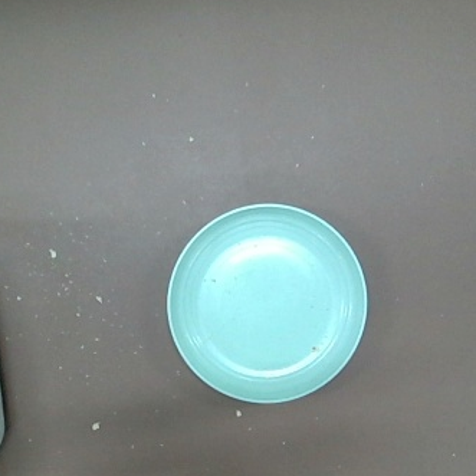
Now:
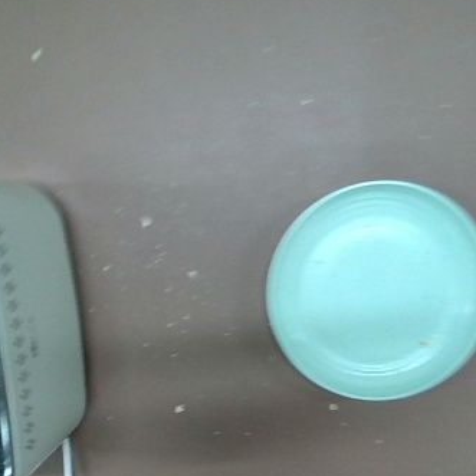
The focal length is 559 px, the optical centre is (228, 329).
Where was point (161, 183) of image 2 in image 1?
[65, 217]
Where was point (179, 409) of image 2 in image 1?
[95, 426]
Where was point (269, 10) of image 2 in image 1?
[152, 62]
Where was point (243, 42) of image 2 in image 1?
[131, 90]
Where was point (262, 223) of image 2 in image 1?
[160, 248]
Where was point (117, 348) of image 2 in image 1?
[33, 373]
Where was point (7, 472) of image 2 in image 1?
out of view
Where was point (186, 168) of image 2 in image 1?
[87, 203]
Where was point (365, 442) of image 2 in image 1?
[272, 444]
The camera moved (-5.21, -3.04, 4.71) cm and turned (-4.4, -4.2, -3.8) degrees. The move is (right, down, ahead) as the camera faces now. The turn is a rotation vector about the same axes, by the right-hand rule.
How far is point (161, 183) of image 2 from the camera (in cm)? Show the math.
In image 1: (65, 217)
Lens distortion: small
With the camera's turn undone = (65, 217) rotated by (4.4, 4.2, 3.8) degrees = (115, 165)
Disparity in x = 115 - 161 = -46 px
Pixels from centre = 115 - 228 = -113 px
Depth = (focal length * move right - pixels from centre * move ahead) / disparity = (559 * (-5.21) - (-113) * 4.71) / (-46) = (-2912.39 - (-532.23)) / (-46) = -2380.16 / (-46) = 51.7 cm
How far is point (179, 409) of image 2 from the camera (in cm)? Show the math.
In image 1: (95, 426)
Lens distortion: small
With the camera's turn undone = (95, 426) rotated by (4.4, 4.2, 3.8) degrees = (134, 374)
Disparity in x = 134 - 179 = -45 px
Pixels from centre = 134 - 228 = -94 px
Depth = (focal length * move right - pixels from centre * move ahead) / disparity = (559 * (-5.21) - (-94) * 4.71) / (-45) = (-2912.39 - (-442.74)) / (-45) = -2469.65 / (-45) = 54.9 cm
